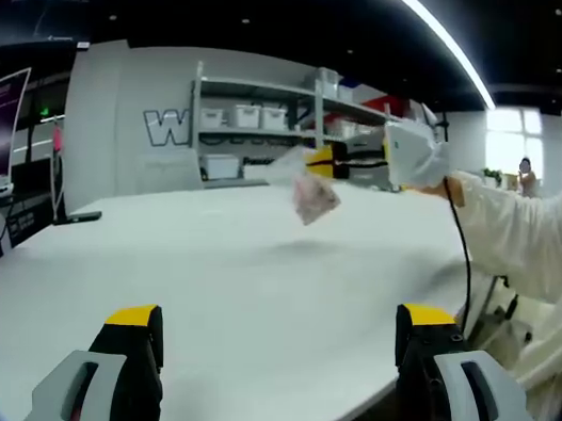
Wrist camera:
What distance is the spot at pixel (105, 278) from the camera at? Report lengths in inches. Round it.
8 inches
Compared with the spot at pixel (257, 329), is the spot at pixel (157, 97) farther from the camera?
yes
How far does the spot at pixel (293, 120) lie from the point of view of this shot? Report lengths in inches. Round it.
127 inches
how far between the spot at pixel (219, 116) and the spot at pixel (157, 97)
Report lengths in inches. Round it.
37 inches
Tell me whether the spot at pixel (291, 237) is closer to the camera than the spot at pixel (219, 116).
yes
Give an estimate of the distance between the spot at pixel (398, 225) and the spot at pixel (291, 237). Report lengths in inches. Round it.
10 inches
